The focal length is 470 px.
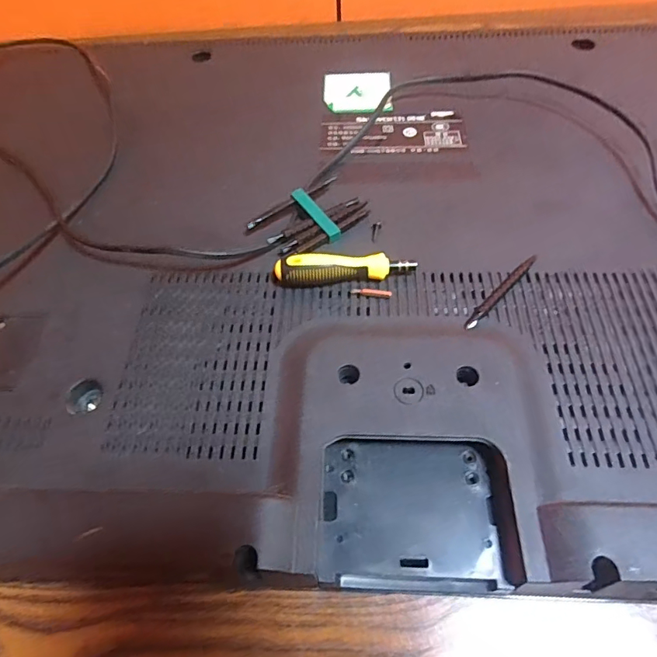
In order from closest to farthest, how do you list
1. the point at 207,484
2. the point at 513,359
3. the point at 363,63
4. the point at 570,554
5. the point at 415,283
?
the point at 570,554 < the point at 207,484 < the point at 513,359 < the point at 415,283 < the point at 363,63

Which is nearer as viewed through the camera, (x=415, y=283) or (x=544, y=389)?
(x=544, y=389)

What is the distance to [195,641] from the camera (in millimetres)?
262

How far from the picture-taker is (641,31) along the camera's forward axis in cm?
49.0

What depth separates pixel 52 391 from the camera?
0.293 meters

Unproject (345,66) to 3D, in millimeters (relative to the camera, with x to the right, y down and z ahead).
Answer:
(17, -269, 487)

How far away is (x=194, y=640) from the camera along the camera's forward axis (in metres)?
0.262

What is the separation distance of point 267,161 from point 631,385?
31.9 centimetres

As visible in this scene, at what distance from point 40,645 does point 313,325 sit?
0.236 m

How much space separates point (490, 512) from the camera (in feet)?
0.834

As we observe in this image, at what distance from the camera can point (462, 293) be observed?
32.1cm

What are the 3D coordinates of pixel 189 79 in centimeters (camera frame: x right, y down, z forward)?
(-14.3, -25.6, 48.8)

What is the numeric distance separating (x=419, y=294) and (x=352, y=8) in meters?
0.964

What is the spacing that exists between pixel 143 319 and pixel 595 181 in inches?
13.80

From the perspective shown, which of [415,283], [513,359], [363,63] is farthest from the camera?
[363,63]

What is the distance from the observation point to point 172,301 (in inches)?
12.96

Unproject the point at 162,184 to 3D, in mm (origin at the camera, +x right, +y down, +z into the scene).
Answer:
(-135, -117, 386)

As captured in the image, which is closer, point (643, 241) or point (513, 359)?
point (513, 359)

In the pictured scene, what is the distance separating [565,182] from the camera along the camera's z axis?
365 millimetres

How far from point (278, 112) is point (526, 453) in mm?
367

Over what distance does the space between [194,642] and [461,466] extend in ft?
0.581

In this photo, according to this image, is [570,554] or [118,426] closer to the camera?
[570,554]

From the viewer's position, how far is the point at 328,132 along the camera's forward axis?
1.396 feet
